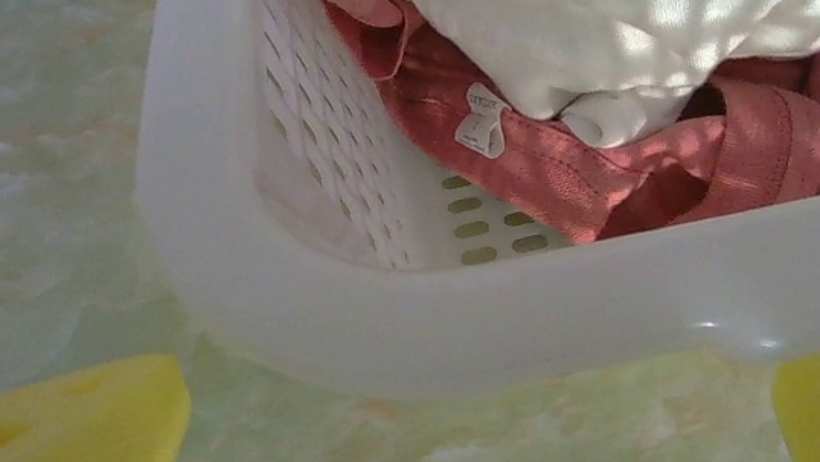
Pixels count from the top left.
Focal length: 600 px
How far should the hand move laterally to line up with the basket @ <284, 282>, in inches?

Left: 1 inch.

